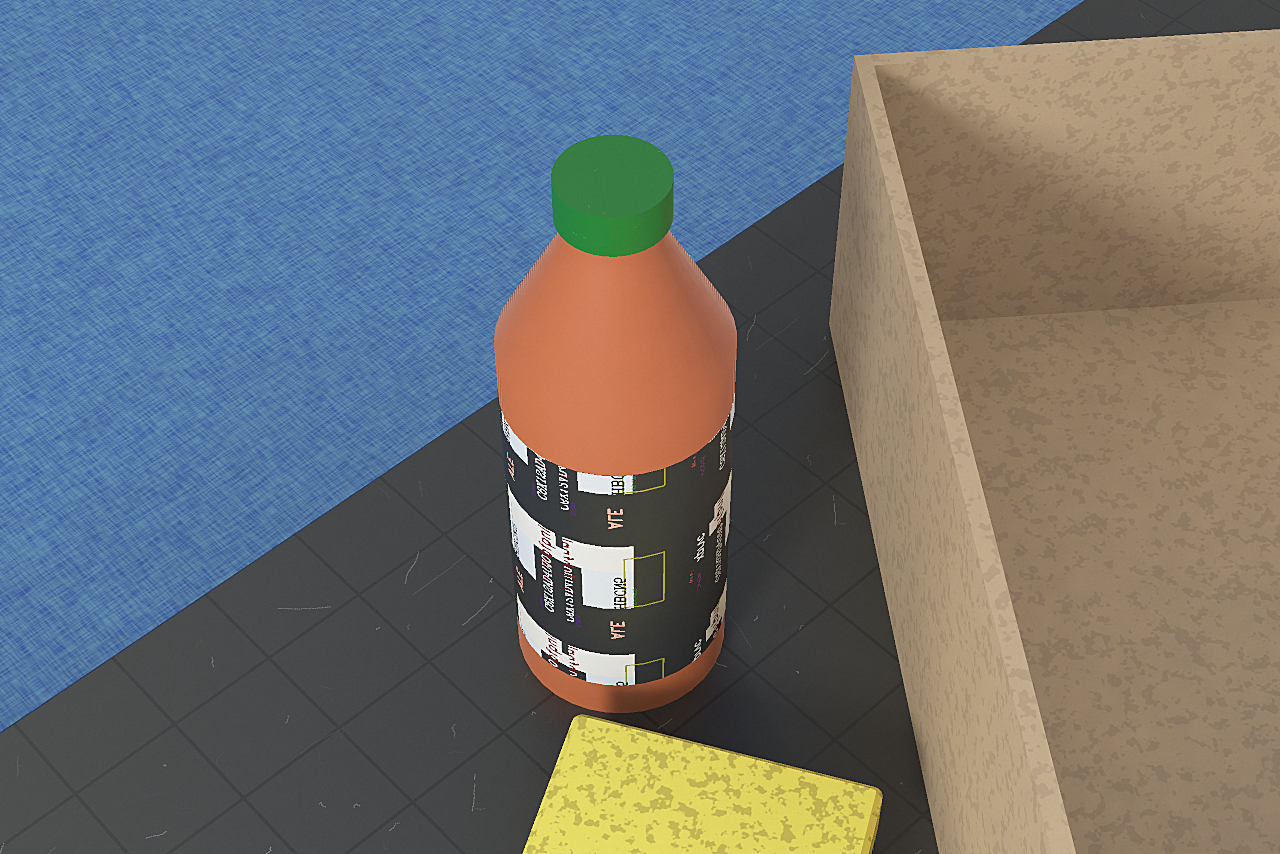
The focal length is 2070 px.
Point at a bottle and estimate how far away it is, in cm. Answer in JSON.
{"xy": [617, 439], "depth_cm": 52.8}
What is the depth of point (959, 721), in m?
0.55
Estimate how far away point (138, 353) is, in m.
1.63
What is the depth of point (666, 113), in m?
1.81
